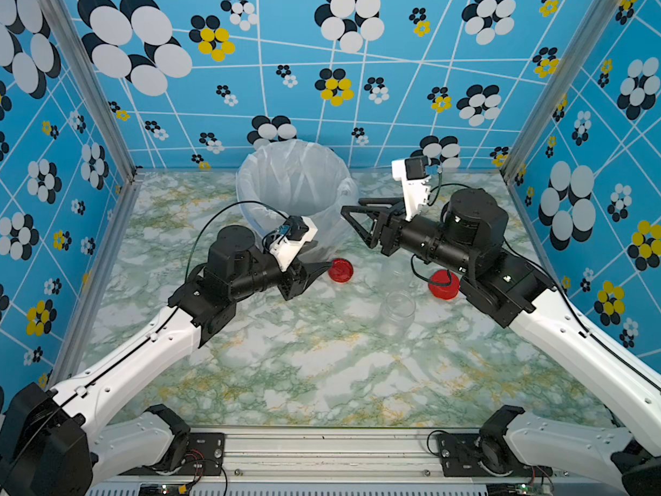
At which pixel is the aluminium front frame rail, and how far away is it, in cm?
(263, 471), 74.1 cm
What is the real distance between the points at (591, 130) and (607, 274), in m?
0.337
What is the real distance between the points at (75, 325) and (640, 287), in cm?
124.5
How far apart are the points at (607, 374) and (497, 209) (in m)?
0.207
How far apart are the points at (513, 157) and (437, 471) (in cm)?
88.2
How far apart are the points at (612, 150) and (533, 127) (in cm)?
25.9
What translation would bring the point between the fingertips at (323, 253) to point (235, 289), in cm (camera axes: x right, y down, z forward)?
-14.6, 4.2, -11.0
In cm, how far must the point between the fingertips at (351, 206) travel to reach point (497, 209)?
22.9
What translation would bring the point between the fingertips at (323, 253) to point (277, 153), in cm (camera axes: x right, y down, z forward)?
-9.3, -20.9, 18.0
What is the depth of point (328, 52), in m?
0.977
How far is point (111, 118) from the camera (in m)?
1.104
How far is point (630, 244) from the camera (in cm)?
81.8
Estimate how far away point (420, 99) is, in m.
1.074
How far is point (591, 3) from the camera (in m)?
0.876
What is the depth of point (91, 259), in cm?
106.8
